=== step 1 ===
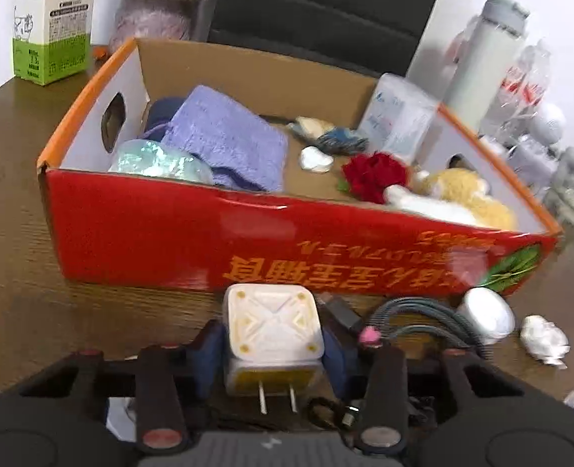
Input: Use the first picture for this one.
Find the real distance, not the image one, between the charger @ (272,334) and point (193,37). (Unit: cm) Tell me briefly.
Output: Just about 44.4 cm.
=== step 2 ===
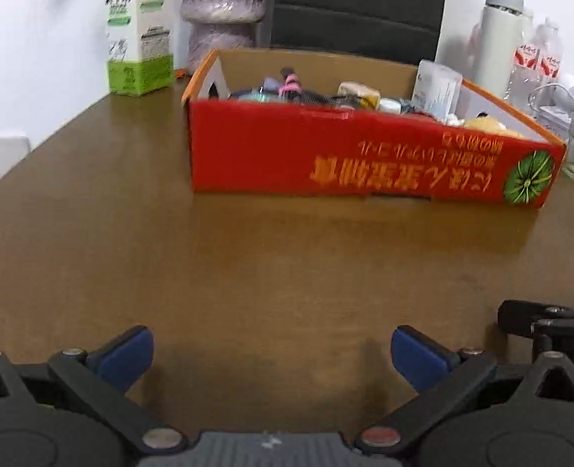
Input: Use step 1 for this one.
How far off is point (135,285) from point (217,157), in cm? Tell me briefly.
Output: The distance is about 8.8 cm.
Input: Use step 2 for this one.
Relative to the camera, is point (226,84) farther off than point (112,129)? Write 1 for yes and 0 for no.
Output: 1
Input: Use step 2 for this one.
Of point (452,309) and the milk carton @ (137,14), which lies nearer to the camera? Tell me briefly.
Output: Point (452,309), I think.
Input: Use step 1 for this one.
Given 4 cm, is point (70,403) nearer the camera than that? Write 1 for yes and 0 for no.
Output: 0
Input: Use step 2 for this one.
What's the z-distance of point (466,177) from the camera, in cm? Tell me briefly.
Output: Depth: 27.1 cm.
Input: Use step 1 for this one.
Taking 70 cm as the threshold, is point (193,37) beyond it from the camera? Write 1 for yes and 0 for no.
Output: 0
